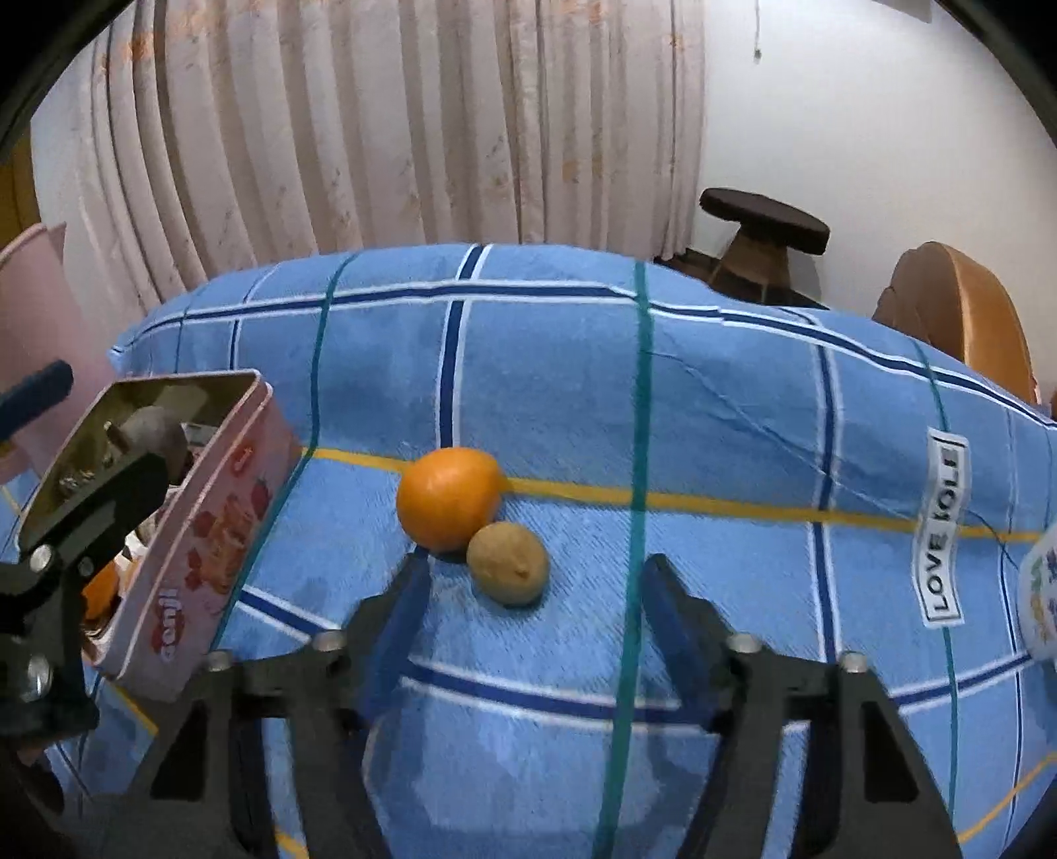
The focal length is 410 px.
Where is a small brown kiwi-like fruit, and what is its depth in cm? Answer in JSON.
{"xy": [508, 559], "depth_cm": 11.9}
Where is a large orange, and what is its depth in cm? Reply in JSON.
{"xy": [449, 493], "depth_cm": 12.8}
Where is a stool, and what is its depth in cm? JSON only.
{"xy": [772, 228], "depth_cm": 123.9}
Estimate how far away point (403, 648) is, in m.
0.09
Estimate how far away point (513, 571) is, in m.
0.12
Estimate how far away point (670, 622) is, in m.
0.09
